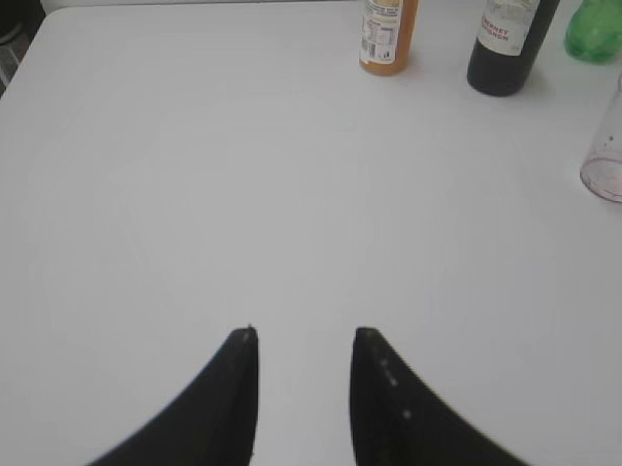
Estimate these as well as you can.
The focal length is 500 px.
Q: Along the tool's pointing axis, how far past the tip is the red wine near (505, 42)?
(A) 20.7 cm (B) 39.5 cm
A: B
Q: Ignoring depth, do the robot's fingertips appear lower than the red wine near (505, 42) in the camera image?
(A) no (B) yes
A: B
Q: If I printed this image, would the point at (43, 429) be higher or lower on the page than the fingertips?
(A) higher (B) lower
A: B
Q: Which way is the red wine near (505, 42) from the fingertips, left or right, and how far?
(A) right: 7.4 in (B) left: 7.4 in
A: A
